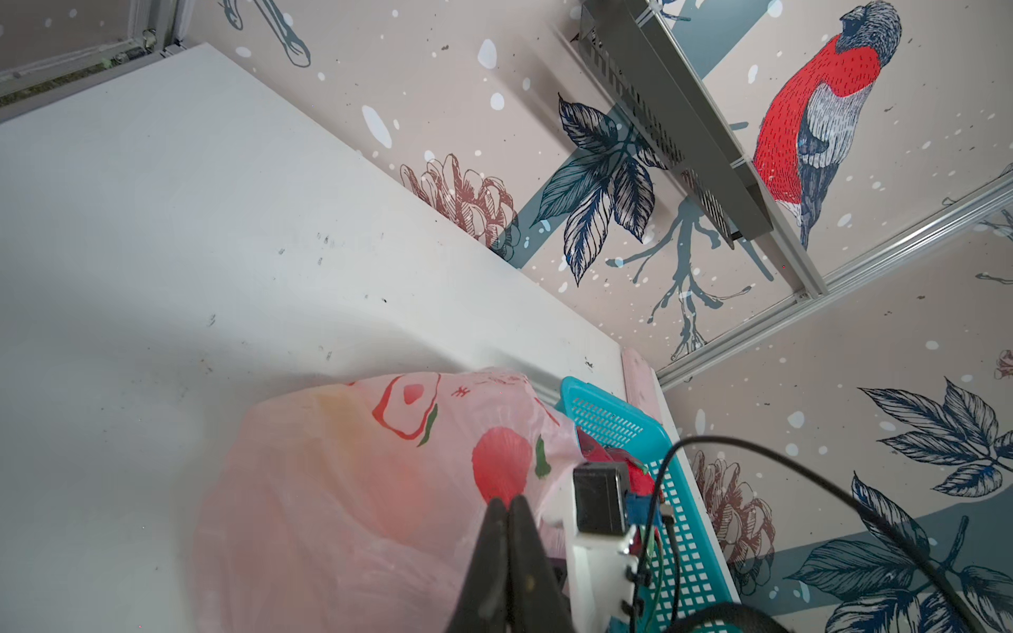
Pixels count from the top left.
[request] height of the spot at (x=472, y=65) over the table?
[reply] About 21.1 centimetres.
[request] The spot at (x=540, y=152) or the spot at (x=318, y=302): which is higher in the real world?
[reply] The spot at (x=540, y=152).
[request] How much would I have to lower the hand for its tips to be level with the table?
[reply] About 25.3 centimetres.
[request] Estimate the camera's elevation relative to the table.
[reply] About 33.0 centimetres.
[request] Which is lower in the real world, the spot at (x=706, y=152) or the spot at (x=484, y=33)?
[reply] The spot at (x=484, y=33).
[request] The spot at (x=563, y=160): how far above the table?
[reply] About 20.9 centimetres.
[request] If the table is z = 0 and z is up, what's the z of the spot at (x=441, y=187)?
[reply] About 3.1 centimetres.
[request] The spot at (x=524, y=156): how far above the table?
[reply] About 16.8 centimetres.
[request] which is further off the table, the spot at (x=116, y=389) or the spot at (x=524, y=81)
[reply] The spot at (x=524, y=81).
